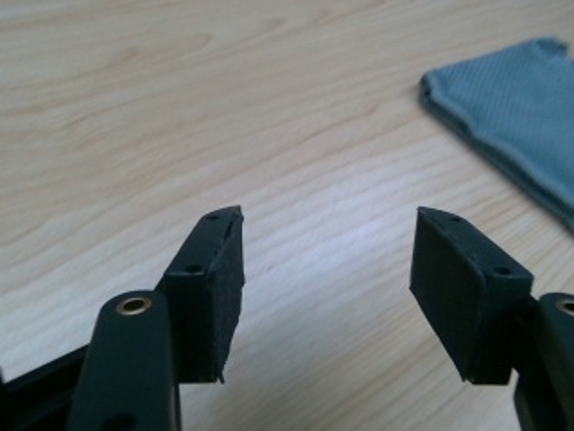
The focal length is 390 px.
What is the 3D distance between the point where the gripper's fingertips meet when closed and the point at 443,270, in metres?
0.038

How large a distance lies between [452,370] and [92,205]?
14.0 centimetres

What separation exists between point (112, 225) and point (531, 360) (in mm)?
133

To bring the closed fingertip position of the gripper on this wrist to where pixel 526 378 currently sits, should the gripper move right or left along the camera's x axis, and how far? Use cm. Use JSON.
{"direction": "right", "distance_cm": 3.1}

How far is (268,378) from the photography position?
0.117 m

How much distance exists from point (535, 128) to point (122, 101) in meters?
0.210

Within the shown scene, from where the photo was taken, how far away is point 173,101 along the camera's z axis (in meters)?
0.187

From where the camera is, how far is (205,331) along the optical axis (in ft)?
0.238

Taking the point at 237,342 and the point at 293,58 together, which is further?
the point at 293,58

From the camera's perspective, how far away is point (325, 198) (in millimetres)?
161

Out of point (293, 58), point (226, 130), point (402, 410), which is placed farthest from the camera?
point (293, 58)

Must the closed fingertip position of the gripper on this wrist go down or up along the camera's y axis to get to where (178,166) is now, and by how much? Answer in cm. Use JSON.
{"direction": "up", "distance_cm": 2.8}

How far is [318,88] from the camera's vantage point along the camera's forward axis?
205 mm

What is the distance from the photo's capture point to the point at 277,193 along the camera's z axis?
0.160 metres

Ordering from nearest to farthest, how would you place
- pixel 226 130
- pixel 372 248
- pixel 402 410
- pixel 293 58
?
pixel 402 410 < pixel 372 248 < pixel 226 130 < pixel 293 58

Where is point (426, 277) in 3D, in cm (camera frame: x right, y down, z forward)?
(3.3, 1.5, 9.2)

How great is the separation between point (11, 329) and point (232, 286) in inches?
3.12

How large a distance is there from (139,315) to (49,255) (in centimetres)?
8.9

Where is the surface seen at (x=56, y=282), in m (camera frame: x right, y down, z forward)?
(-0.076, 0.022, 0.128)

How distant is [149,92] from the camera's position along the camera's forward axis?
0.189 m

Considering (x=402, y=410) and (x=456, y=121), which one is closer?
(x=402, y=410)

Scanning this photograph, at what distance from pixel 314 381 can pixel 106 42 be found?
0.661ft

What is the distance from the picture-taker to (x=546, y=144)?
7.72 inches

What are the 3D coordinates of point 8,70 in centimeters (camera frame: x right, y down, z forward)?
(-13.5, -7.0, 18.8)

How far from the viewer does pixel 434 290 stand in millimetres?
88

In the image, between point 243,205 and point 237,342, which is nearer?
point 237,342

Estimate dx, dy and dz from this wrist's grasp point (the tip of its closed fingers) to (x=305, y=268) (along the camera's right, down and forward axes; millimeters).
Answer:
(-4, 12, 27)
